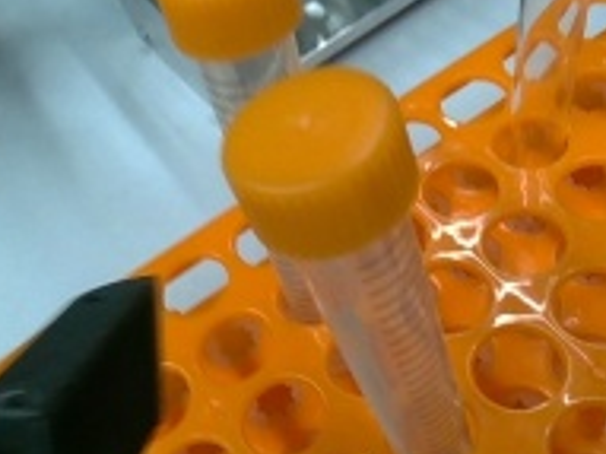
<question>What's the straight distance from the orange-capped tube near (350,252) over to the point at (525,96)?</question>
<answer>Estimated: 11.0 centimeters.</answer>
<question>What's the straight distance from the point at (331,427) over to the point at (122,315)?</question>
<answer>Estimated: 7.0 centimeters.</answer>
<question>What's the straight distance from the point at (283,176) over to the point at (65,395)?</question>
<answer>Estimated: 3.1 centimeters.</answer>
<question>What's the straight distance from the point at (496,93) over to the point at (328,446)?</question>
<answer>Estimated: 12.5 centimeters.</answer>
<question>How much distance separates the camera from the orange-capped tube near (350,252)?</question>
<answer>7.7 centimeters.</answer>
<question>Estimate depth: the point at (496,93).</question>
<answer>Around 21.2 centimeters.</answer>
